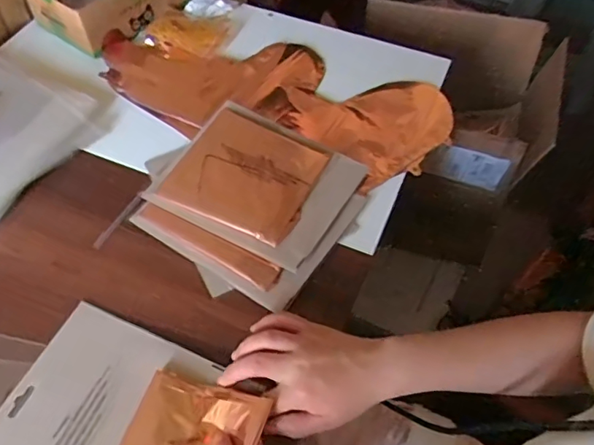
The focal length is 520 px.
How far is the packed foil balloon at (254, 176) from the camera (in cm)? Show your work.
Opposite edges: (185, 149), (332, 223)
True size ~ 17.9 cm
Size in the image = sqrt((332 - 185)**2 + (223 - 149)**2) = 165 px
Distance = focal length * true size / size in the image = 520 * 17.9 / 165 = 56.4 cm
